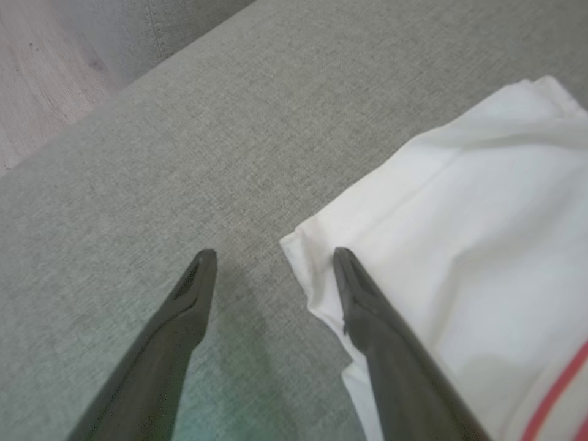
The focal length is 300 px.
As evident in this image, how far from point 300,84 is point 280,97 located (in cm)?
1.2

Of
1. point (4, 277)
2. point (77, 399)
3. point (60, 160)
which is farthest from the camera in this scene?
point (60, 160)

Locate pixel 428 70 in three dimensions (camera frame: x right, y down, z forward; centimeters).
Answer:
(6.1, -6.9, 14.2)

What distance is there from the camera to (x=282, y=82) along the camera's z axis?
0.482ft

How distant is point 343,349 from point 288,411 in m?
0.027

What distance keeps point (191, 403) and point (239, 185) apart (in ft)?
0.271

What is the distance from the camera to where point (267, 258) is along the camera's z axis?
0.357ft

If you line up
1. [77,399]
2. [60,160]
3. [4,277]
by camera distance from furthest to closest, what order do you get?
[60,160], [4,277], [77,399]

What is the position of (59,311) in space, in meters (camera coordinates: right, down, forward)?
(-0.093, 0.036, 0.109)

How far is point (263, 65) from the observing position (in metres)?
0.153

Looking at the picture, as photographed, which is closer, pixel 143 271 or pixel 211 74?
pixel 143 271

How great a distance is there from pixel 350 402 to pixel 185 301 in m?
0.062

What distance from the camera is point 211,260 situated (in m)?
0.095

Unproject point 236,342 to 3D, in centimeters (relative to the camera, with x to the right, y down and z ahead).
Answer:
(-2.0, 4.2, 10.1)

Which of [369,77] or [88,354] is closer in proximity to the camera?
[88,354]

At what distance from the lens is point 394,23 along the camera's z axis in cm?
15.7

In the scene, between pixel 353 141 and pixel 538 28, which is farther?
pixel 538 28

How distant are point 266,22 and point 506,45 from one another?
0.120 m

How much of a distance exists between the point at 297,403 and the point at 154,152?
4.77 inches

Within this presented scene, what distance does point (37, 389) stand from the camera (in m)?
0.098

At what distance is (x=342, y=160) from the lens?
0.124 meters

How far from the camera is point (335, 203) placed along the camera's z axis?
11.4cm

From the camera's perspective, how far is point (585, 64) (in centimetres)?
13.9
